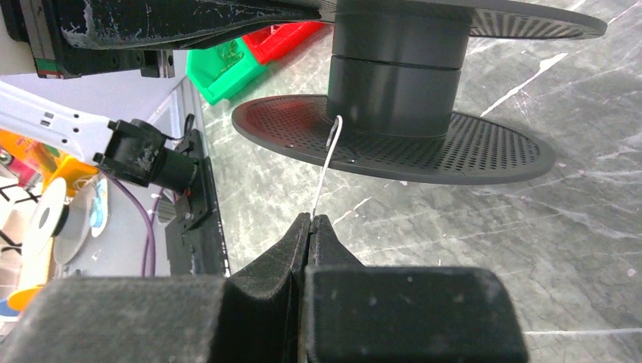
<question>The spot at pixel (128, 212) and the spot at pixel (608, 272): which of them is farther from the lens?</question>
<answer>the spot at pixel (128, 212)</answer>
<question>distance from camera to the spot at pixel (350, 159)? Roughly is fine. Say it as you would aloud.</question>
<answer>fourteen centimetres</answer>
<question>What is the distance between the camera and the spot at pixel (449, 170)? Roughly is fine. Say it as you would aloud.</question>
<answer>fourteen centimetres</answer>
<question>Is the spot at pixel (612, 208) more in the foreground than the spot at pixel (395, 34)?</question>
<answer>no</answer>
